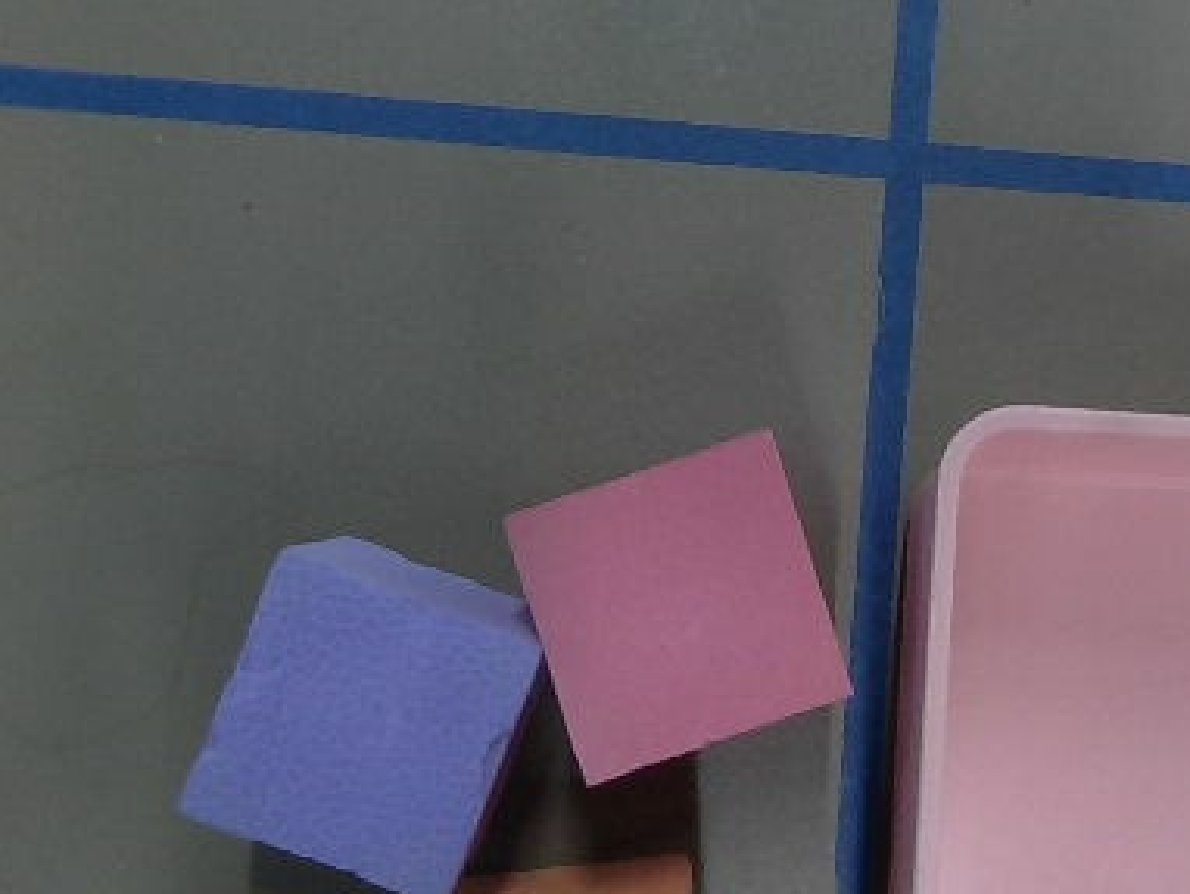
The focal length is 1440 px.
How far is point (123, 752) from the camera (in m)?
0.348
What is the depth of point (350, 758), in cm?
29.3
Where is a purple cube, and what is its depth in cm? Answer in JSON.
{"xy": [366, 721], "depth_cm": 29.3}
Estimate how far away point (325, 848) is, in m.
0.292
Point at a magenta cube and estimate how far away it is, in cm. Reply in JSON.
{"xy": [677, 605], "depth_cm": 29.3}
